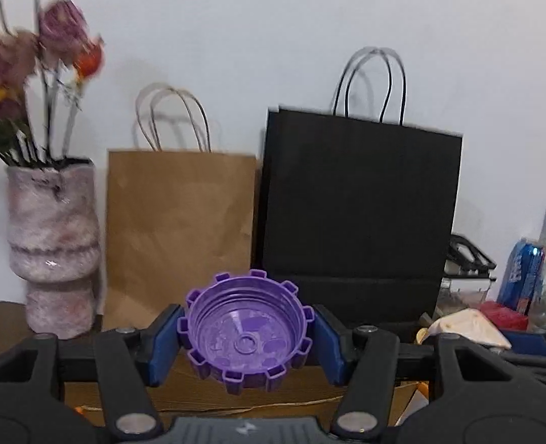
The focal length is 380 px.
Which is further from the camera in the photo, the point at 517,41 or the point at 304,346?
the point at 517,41

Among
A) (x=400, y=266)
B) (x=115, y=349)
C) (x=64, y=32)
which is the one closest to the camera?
(x=115, y=349)

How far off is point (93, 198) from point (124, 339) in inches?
16.41

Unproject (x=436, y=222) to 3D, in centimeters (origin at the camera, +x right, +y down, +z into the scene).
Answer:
(21.5, 0.1, 46.4)

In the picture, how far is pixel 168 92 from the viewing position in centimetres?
49.0

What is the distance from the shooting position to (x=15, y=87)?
11.73 inches

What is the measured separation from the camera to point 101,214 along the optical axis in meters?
0.504

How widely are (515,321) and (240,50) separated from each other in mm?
632

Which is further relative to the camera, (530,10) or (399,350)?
(530,10)

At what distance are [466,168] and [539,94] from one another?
0.779 ft

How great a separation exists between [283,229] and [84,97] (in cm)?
34.1

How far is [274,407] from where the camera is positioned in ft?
0.999

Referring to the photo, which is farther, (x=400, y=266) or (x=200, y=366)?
(x=400, y=266)

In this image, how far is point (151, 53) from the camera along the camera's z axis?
47.4 centimetres

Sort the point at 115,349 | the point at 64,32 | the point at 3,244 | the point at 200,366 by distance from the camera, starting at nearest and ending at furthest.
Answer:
the point at 115,349 → the point at 200,366 → the point at 64,32 → the point at 3,244

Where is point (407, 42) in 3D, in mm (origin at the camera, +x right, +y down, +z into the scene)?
(211, -275, 512)

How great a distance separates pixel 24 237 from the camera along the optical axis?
393mm

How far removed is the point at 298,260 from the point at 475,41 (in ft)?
1.560

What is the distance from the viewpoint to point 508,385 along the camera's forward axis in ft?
0.211

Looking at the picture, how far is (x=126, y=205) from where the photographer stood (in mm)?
481

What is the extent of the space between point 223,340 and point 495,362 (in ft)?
0.322

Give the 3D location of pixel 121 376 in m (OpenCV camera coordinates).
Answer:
(-0.033, 0.035, 0.075)

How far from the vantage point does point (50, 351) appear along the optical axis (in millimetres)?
80
